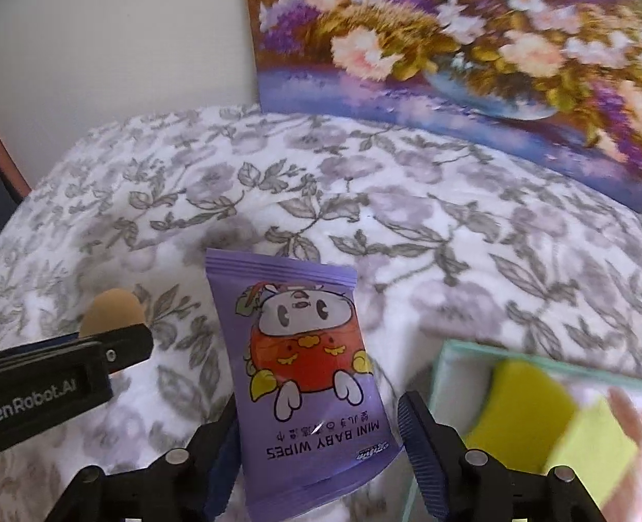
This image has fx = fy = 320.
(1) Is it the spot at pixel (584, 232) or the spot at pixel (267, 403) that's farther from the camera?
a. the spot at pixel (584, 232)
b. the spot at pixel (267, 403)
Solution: a.
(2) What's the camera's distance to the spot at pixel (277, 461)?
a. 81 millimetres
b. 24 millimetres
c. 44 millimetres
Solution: a.
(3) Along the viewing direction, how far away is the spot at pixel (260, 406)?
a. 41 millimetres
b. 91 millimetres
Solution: b.
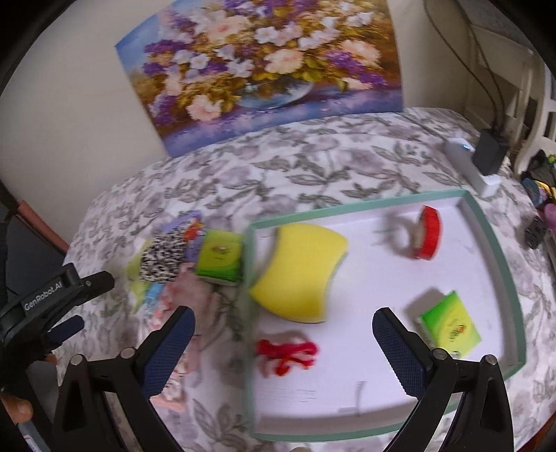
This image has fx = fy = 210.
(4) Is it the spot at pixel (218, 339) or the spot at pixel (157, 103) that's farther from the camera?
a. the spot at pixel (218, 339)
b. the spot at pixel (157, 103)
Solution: b.
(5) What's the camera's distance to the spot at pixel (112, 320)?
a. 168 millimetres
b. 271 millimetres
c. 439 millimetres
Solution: b.
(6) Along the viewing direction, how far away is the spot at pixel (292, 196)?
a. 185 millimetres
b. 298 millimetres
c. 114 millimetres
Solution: b.
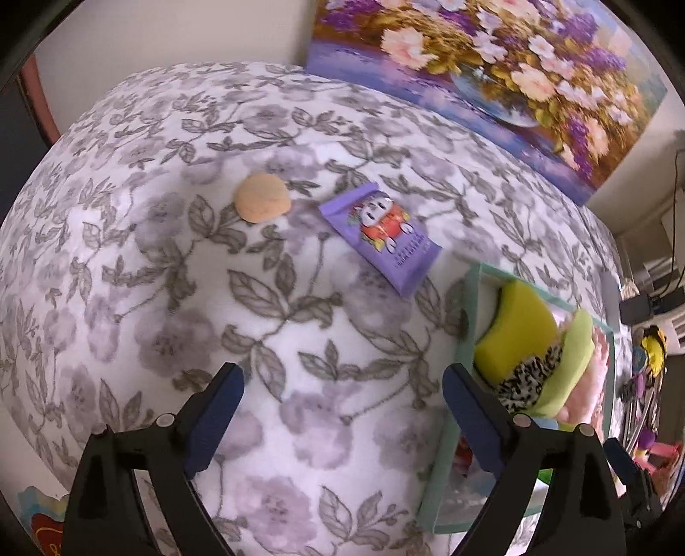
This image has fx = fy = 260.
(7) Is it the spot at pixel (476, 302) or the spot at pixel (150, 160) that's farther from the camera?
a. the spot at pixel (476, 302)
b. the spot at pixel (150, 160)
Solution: b.
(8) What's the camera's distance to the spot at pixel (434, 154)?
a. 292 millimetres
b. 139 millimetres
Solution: a.
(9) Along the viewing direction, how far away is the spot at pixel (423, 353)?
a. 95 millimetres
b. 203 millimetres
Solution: b.
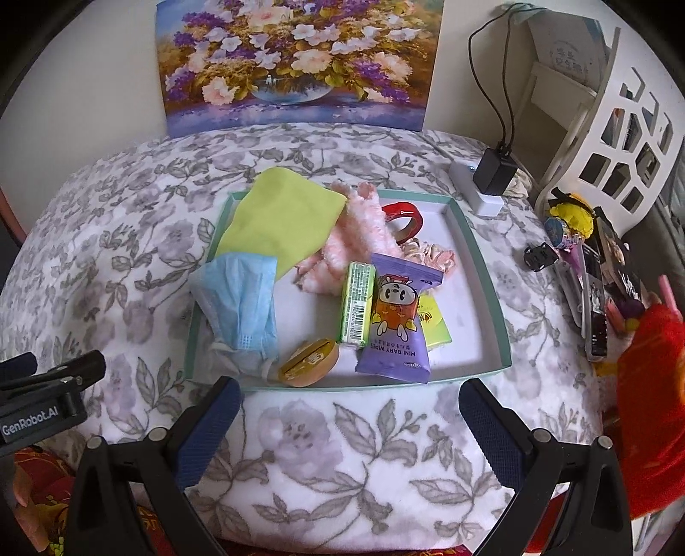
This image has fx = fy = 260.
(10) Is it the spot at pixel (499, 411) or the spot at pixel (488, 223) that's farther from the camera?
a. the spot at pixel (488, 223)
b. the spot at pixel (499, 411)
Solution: a.
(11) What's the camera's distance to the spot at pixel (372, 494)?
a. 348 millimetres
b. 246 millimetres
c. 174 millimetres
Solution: c.
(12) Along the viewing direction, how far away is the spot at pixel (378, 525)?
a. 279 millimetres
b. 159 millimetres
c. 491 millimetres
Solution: b.
